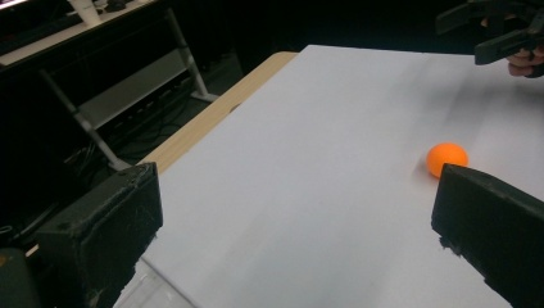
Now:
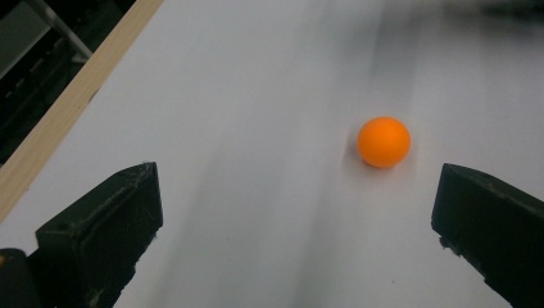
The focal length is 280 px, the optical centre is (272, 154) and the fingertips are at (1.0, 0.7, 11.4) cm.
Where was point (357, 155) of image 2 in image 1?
[425, 169]
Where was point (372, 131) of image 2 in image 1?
[437, 152]
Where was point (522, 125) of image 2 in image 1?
out of view
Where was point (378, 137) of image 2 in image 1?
[441, 156]
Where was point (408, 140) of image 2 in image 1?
[466, 160]
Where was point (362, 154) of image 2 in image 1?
[429, 168]
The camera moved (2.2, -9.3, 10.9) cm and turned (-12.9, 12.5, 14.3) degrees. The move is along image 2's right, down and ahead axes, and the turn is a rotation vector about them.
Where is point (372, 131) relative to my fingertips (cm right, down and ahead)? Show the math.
Same point in image 1: (437, 152)
Lens distortion: small
Corrected for the turn = (437, 152) rotated by (12.9, -12.5, -14.3) degrees = (356, 60)
Shift in y = 60 - 131 = -71 px
Pixels from centre = 60 - 154 = -94 px
Depth = (focal length * move down - pixels from centre * move ahead) / shift = (280 * (-9.3) - (-94) * 10.9) / (-71) = (-2604 - (-1024.6)) / (-71) = -1579.4 / (-71) = 22.2 cm
Right of the camera = (x - centre x) * depth / focal length = (372 - 272) * 22.2 / 280 = 7.9 cm
Down from the camera = (y - centre y) * depth / focal length = (131 - 154) * 22.2 / 280 = -1.8 cm
Offset = (right, down, depth) - fingertips = (7.9, -1.8, 22.2) - (1.0, 0.7, 11.4) = (6.9, -2.5, 10.8) cm
Is that point where the fingertips would close? no
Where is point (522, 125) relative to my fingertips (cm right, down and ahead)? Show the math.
Same point in image 1: out of view, so can't triangulate
Depth by eye ≈ 22.8 cm
Right of the camera ≈ 20.7 cm
Down from the camera ≈ -2.4 cm
Offset = (right, down, depth) - fingertips = (20.7, -2.4, 22.8) - (1.0, 0.7, 11.4) = (19.7, -3.1, 11.4) cm
Is that point where the fingertips would close? no
